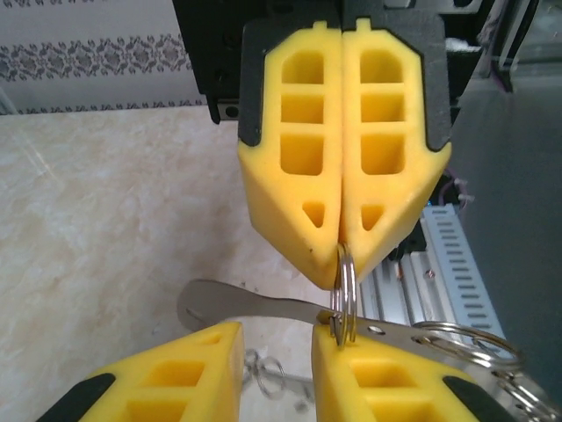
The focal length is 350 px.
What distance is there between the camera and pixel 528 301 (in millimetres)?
345

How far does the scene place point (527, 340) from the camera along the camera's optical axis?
0.32 metres

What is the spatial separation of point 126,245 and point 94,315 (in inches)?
3.74

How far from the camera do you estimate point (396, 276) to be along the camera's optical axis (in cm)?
37.9

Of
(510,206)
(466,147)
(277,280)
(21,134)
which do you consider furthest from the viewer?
(21,134)

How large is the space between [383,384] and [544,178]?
20.25 inches

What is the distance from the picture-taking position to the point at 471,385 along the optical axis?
2.44 inches

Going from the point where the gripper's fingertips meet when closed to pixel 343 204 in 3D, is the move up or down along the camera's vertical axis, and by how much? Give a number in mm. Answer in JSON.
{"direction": "up", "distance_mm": 36}

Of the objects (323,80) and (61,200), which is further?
(61,200)

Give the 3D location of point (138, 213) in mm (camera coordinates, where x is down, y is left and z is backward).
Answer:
(-1, 190, -477)

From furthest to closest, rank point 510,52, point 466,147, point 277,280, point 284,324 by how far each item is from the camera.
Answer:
point 510,52 → point 466,147 → point 277,280 → point 284,324

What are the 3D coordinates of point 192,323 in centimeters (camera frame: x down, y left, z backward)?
(11.5, 8.7, -36.2)

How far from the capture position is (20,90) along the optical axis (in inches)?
28.98

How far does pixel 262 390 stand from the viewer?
313 millimetres

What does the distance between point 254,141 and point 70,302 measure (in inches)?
15.83

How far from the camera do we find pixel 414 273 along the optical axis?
37.8 centimetres

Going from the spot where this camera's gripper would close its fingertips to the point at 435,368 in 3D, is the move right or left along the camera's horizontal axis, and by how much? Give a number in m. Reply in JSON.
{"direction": "right", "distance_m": 0.031}

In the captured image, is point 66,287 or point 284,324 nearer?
point 284,324

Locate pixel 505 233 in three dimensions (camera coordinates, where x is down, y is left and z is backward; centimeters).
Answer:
(2.3, -27.1, -40.3)

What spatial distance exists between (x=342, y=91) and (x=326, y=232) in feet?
0.12

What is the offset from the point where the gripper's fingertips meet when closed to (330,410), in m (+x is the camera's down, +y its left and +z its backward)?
(0.003, -0.010, 0.029)

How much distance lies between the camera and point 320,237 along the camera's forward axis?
0.08 meters

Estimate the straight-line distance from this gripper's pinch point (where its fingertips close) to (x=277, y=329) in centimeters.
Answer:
27.0

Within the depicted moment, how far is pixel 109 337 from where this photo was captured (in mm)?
360

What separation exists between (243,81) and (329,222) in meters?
0.04

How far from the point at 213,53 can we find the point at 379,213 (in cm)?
8.2

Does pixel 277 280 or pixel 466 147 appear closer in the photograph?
pixel 277 280
